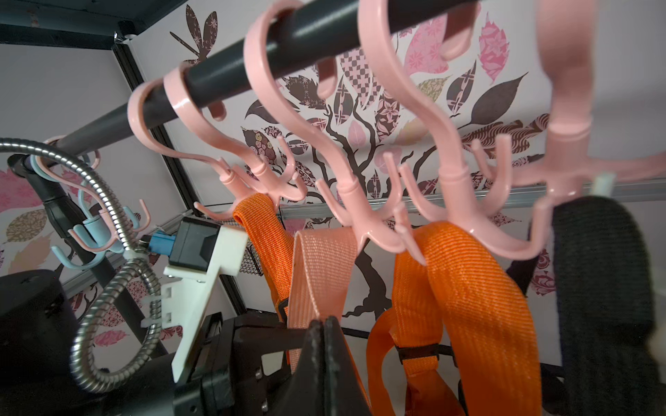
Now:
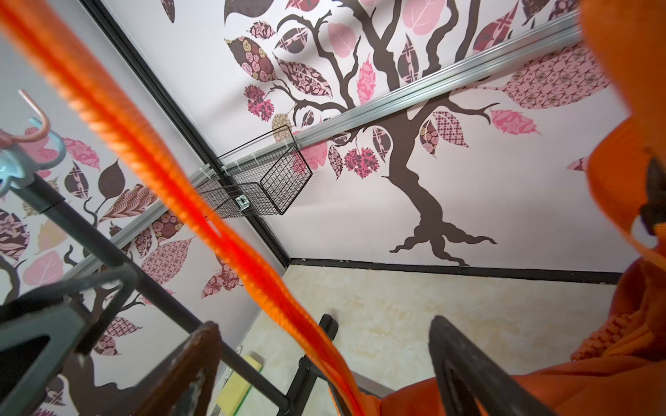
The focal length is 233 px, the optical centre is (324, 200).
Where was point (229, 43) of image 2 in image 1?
[244, 130]
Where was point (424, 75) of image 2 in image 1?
[382, 196]
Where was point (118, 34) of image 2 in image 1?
hidden
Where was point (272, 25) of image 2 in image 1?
[283, 132]
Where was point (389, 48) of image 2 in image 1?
[363, 173]
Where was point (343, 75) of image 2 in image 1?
[328, 179]
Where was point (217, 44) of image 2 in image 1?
[233, 127]
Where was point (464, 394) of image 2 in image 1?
on the gripper
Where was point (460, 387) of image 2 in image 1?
on the gripper
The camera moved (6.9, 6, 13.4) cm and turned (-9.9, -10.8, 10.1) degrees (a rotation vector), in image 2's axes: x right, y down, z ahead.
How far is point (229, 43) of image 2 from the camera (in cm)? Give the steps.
Same point in image 1: (244, 130)
Lens distortion: small, but non-square pixels can throw off triangulation
Depth ≈ 51.1 cm
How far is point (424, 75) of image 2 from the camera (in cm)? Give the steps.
Same point in image 1: (382, 196)
Lens distortion: small, but non-square pixels can throw off triangulation
Depth ≈ 40.8 cm
